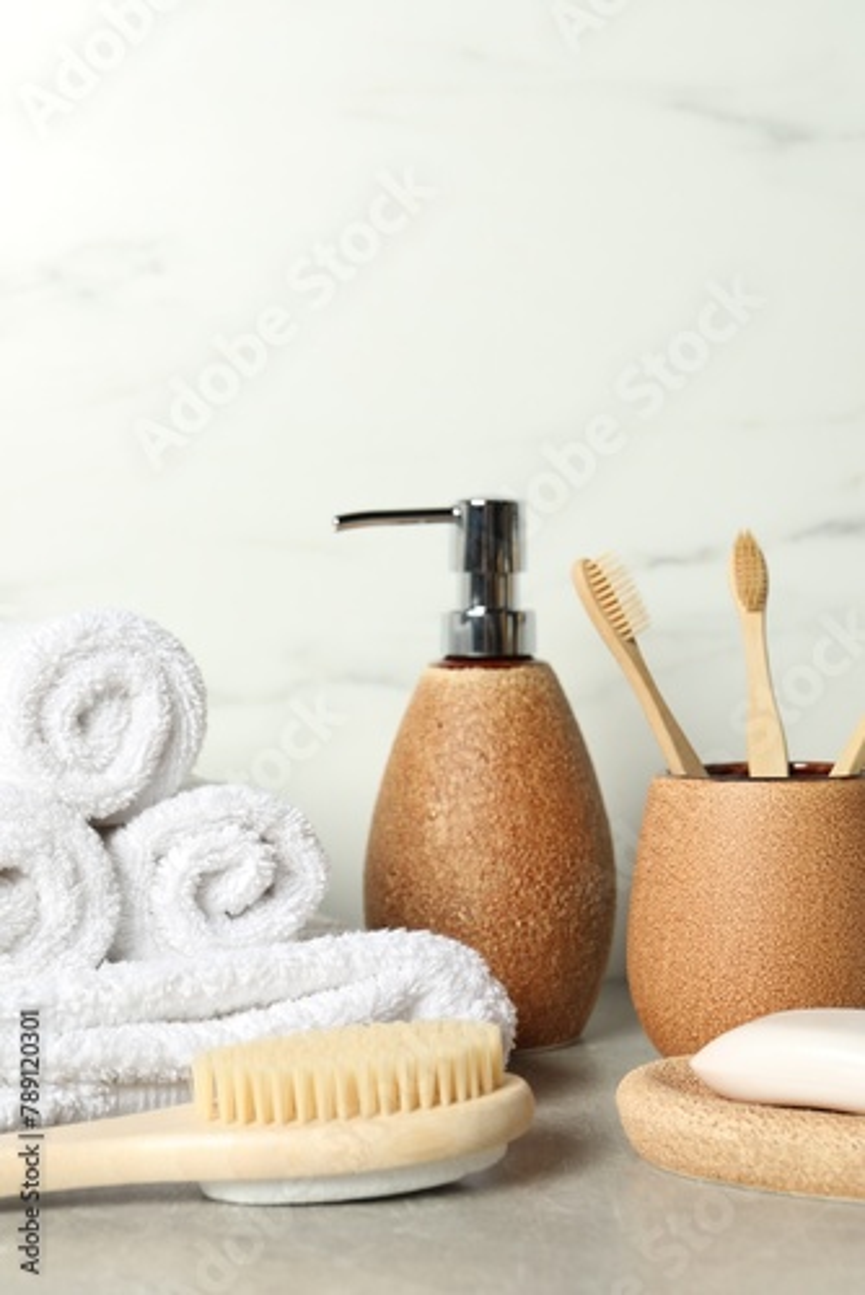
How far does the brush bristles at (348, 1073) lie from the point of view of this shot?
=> 744 mm.
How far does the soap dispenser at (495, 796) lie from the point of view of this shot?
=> 901 mm.
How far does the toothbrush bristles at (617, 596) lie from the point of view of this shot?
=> 895 mm.
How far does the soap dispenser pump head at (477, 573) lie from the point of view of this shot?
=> 913 mm.
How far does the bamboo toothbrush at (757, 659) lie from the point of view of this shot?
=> 893 mm.
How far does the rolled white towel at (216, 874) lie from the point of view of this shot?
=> 838 mm.
